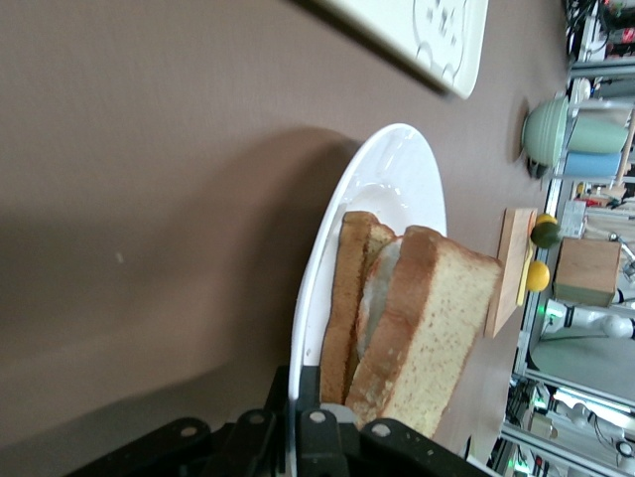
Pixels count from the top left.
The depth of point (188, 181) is 14 centimetres.
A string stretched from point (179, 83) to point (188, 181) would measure 3 centimetres.
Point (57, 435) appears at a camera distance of 12 centimetres.
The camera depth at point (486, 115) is 46 centimetres.
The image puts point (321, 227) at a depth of 15 centimetres.
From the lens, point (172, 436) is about 11 centimetres away.
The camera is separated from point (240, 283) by 17 centimetres.
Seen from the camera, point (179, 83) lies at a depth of 13 centimetres.
